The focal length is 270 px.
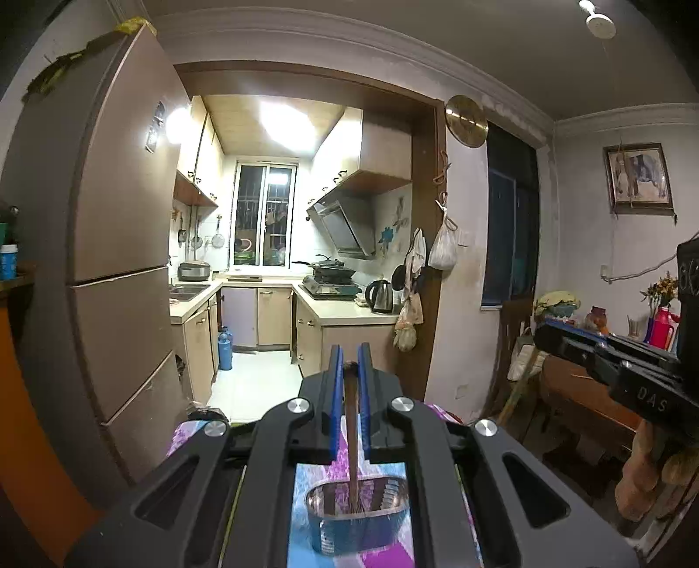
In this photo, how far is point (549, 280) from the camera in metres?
1.830

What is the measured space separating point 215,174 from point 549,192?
10.735 ft

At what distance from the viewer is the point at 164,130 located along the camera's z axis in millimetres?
630

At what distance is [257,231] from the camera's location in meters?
3.216

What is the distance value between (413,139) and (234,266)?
8.462 feet

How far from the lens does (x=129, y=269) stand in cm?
57.9

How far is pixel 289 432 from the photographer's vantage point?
69 mm

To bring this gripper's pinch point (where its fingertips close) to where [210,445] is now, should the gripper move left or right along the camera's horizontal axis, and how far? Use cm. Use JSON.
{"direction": "left", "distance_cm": 3.6}

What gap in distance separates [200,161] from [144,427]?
6.532 ft

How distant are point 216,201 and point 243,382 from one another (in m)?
1.988

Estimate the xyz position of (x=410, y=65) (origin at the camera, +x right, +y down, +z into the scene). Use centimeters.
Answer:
(35.4, -133.4, 115.6)

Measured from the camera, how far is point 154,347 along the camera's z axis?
2.436ft

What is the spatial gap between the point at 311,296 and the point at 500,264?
1463mm

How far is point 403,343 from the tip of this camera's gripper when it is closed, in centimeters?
142.3

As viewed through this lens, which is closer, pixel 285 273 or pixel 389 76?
pixel 389 76

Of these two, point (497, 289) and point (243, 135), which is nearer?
point (497, 289)

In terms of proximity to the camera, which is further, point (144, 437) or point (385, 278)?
point (385, 278)

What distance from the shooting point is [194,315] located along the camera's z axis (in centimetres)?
151.3

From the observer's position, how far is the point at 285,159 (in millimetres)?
3067

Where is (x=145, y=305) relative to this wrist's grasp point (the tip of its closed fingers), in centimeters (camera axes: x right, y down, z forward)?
(-67.5, 1.9, 56.1)

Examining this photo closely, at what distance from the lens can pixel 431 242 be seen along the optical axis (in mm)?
1395

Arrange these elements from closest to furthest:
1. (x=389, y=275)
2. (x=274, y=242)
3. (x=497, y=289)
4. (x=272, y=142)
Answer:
(x=497, y=289) < (x=389, y=275) < (x=272, y=142) < (x=274, y=242)

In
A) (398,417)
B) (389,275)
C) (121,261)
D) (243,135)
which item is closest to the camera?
(398,417)

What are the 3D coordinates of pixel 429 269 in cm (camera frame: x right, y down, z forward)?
(43.2, -10.8, 143.9)

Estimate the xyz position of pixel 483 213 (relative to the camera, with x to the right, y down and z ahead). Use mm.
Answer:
(811, -462, 1459)

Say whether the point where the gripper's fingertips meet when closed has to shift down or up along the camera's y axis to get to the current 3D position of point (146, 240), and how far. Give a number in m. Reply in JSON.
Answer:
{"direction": "up", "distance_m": 0.192}

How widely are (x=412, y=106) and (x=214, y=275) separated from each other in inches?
106.32
